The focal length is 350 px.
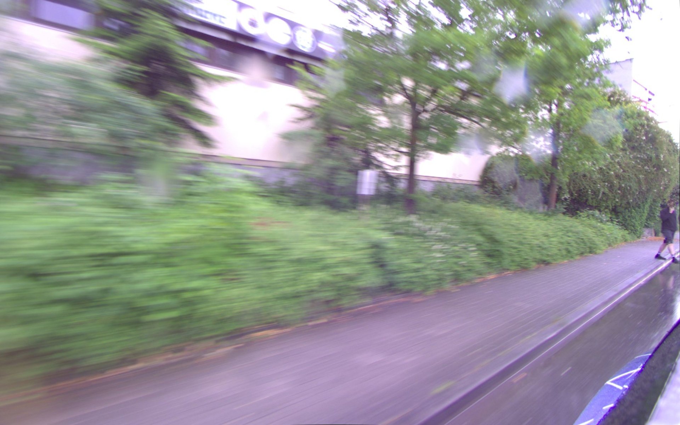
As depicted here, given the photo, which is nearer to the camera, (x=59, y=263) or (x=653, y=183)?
(x=59, y=263)

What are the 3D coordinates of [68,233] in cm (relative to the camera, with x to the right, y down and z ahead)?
(-225, 20, 297)

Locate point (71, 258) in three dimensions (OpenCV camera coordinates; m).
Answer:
(-2.20, 0.40, 2.92)

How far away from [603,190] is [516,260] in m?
13.3

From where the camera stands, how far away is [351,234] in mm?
5380

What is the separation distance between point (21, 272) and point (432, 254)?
17.4 ft

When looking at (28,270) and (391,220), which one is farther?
(391,220)

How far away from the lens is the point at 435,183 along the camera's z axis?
14700mm

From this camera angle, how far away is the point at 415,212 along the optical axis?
27.7ft

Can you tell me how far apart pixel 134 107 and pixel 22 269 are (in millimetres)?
3625

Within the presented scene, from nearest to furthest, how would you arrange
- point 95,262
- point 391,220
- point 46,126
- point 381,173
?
point 95,262 → point 46,126 → point 391,220 → point 381,173

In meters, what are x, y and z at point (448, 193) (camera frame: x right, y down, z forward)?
(4.15, -0.53, 12.86)

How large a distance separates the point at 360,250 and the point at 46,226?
334 cm

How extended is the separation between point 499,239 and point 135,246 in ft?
23.4

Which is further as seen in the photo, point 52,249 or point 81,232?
point 81,232

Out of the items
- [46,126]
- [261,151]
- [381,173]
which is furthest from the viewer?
[381,173]

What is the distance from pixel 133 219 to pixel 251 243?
1456 millimetres

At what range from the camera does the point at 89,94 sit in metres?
4.27

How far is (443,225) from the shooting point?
716cm

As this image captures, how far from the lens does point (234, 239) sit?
4.25 metres

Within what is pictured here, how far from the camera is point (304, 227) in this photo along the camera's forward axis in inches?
213

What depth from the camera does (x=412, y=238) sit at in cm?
640

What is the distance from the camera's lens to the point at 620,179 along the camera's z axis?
17.4 meters
